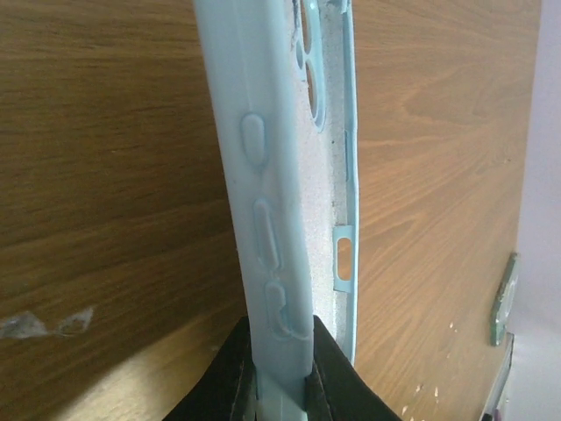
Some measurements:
What's the depth of the point at x=457, y=253 in this frame? (in cm) Return JSON.
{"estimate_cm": 30.5}
What's the depth of the point at x=137, y=272 in this frame? (in cm) Return JSON.
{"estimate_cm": 8.6}
What's the depth of the point at x=34, y=67 in this frame? (in cm) Return JSON.
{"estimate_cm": 6.6}
What's the depth of the point at x=487, y=287 in this frame? (in cm) Return JSON.
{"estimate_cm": 43.2}
What's the depth of the point at x=457, y=31 in this frame? (in cm) Return JSON.
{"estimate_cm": 23.6}
What's the depth of the point at x=344, y=226 in this frame? (in cm) Return JSON.
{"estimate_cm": 12.3}
i need the depth for the point at x=157, y=293
(in cm) Return JSON.
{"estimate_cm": 9.1}
What is the distance between the point at x=157, y=293 and the point at x=487, y=287, measured point to point? (in cm) Return JSON.
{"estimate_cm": 45.8}
